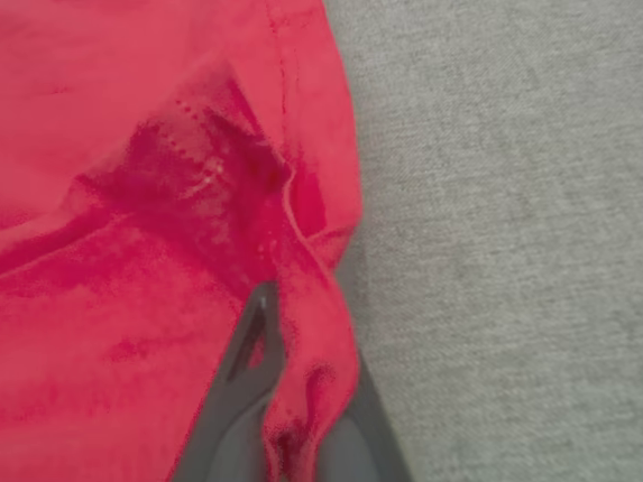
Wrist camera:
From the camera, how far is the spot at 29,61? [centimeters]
About 20.1 cm.
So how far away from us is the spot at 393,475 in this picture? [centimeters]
Depth: 6.4 cm.
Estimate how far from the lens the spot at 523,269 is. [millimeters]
Roughly 114 mm from the viewpoint.
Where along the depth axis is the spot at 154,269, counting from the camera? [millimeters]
About 129 mm from the camera.
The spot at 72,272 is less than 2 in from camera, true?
No
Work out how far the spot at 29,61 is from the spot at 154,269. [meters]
roughly 0.126 m
